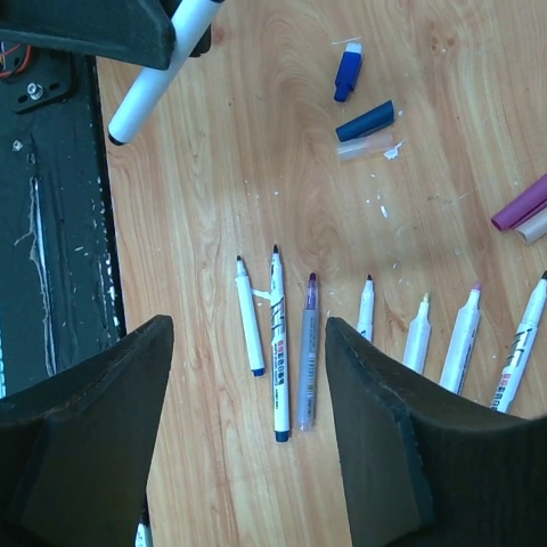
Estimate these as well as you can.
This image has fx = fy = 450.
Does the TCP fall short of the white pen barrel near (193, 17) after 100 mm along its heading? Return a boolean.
false
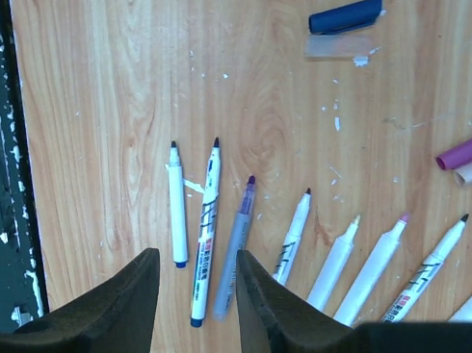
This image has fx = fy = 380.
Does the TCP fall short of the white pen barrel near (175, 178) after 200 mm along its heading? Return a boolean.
false
